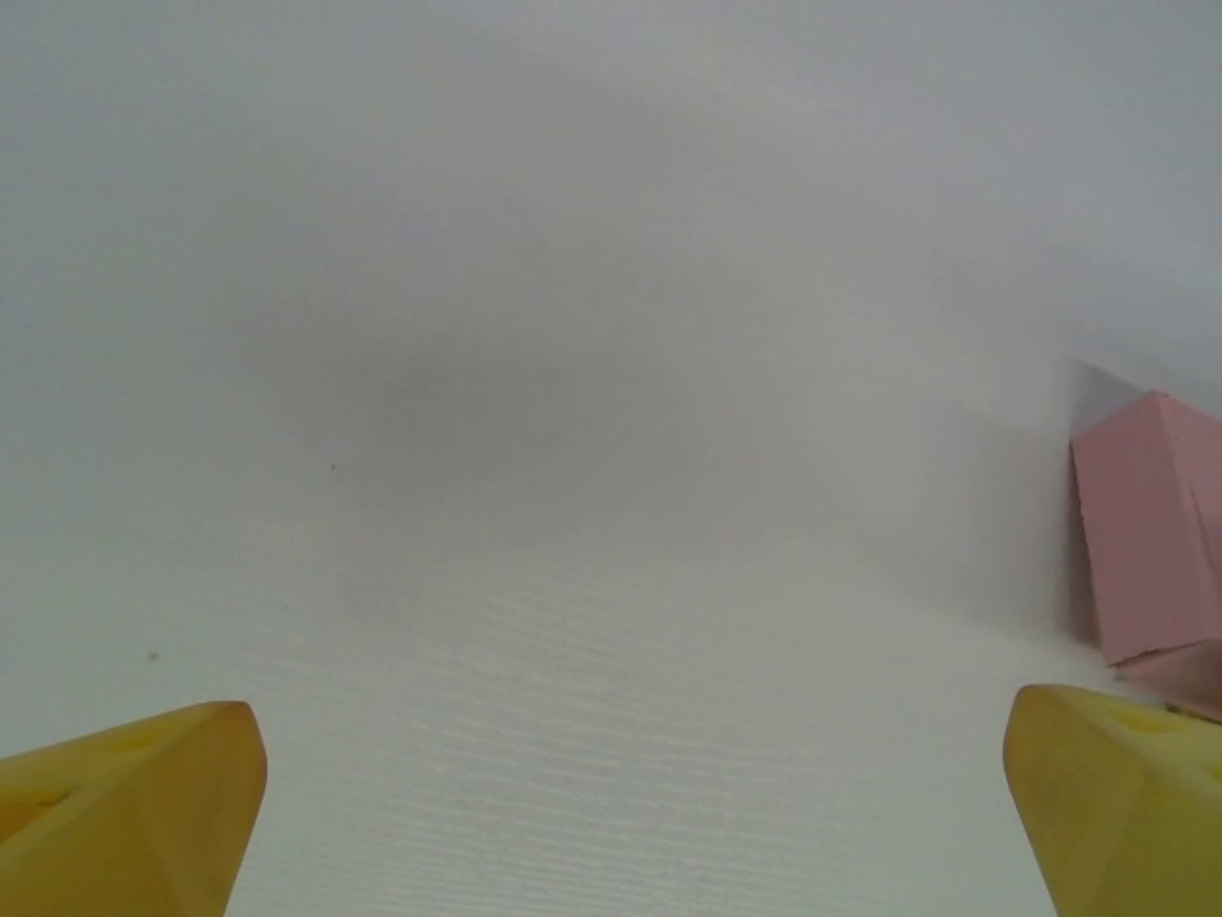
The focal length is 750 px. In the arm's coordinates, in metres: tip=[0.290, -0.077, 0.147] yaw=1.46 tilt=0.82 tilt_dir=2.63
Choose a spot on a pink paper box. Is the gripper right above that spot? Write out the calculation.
Pink paper box: pixel (1148, 463)
Where the gripper would land: (434, 700)
Error right in the image ≈ 0.263 m
Error up in the image ≈ 0.088 m
Image right, in the arm's axes = (cos(yaw), sin(yaw)) = (cos(1.46), sin(1.46)) = (0.111, 0.994)
Image up, in the arm's axes = (-sin(yaw), cos(yaw)) = (-0.994, 0.111)
Move = error right * image right + error up * image up = 0.263 * (0.111, 0.994) + 0.088 * (-0.994, 0.111) = (-0.058, 0.271) m
New position = tip + move = (0.290, -0.077) + (-0.058, 0.271) = (0.232, 0.194) m
Distance to move = sqrt((-0.058)^2 + 0.271^2) = 0.277 m
Lined up (within 0.02 m)? 0.277 >= 0.02, so no
